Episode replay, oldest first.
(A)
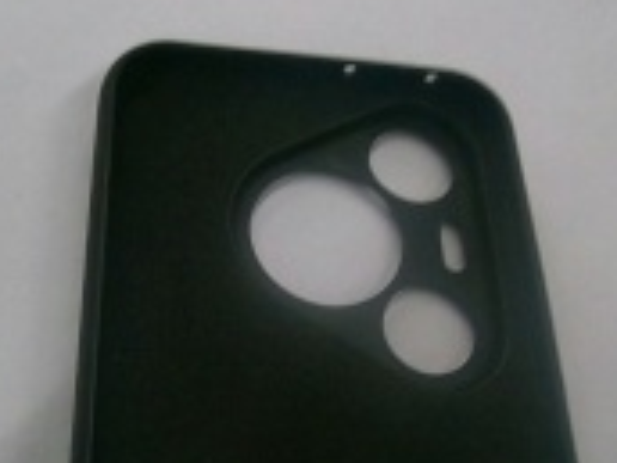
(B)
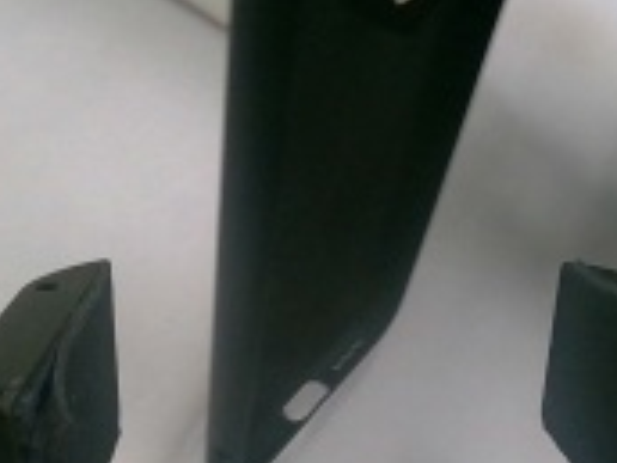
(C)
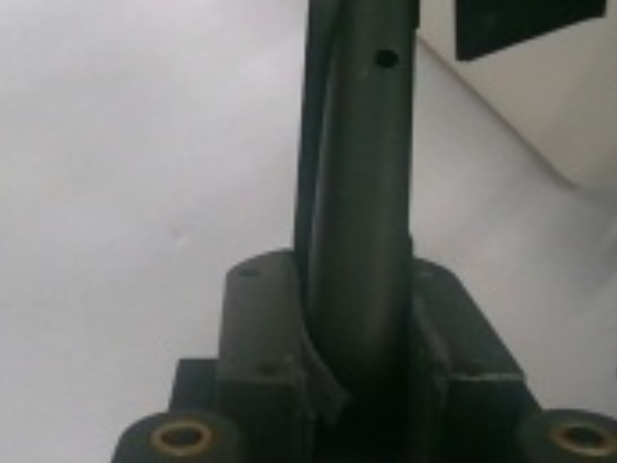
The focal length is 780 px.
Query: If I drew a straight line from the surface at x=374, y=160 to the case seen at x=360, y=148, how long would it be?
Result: 0.002m
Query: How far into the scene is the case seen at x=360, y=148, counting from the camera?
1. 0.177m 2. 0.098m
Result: 2.
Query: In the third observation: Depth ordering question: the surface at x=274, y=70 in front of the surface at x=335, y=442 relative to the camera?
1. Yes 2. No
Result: 2.
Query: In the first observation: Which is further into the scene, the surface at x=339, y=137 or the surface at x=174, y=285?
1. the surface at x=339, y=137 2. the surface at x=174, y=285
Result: 1.
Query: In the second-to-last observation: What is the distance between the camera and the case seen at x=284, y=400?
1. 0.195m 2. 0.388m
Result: 1.
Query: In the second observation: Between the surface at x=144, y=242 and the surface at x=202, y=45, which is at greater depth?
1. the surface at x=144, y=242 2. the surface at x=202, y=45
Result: 2.
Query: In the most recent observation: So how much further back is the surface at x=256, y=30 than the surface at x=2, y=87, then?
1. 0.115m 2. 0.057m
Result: 2.
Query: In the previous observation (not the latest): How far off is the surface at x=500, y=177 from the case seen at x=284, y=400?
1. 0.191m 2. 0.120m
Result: 1.
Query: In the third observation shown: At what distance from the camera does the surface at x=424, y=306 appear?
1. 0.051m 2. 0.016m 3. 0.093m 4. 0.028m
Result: 3.
